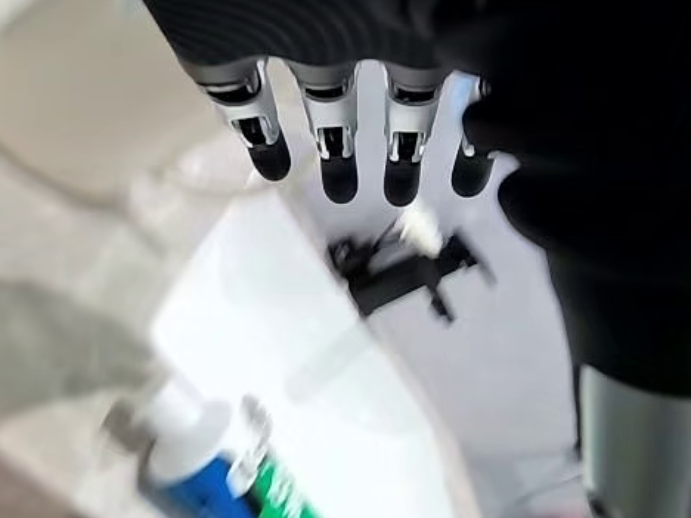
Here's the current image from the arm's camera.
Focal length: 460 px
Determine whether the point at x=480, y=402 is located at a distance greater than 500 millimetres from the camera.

yes

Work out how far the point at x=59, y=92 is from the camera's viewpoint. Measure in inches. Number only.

9.4

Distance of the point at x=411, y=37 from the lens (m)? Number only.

0.075

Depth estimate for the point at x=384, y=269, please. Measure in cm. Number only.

62.3

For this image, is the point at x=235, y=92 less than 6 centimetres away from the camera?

no

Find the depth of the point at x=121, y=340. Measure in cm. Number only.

23.7

